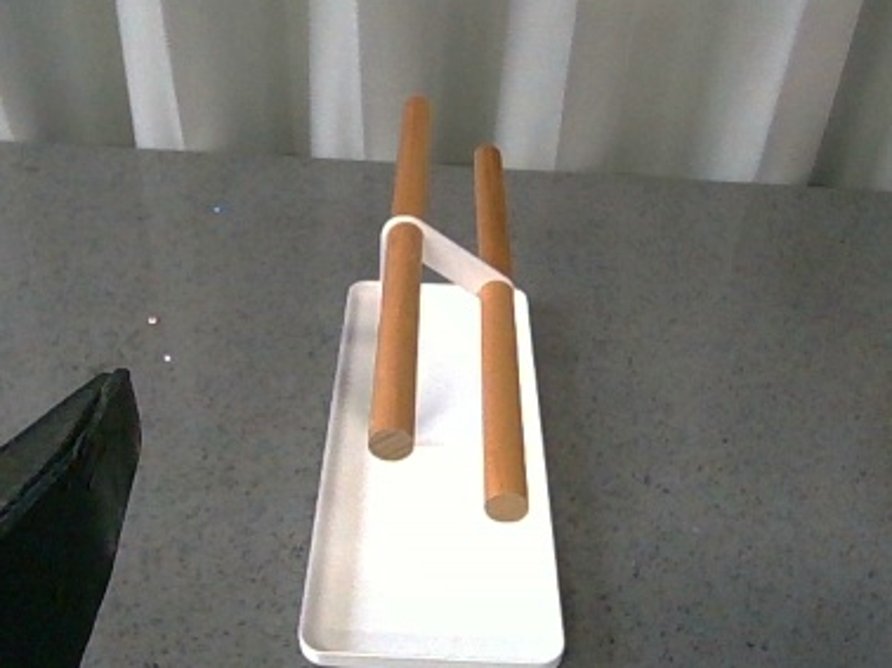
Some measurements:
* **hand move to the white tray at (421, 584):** left: 1.0 centimeters / down: 26.2 centimeters / forward: 18.6 centimeters
